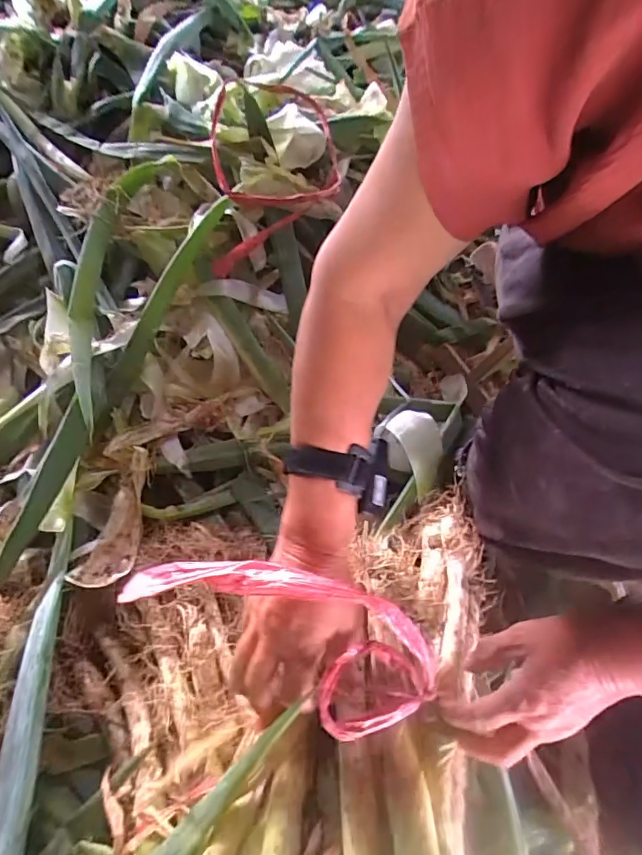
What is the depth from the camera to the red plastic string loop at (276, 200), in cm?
72.7
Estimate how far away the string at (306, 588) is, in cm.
35.2
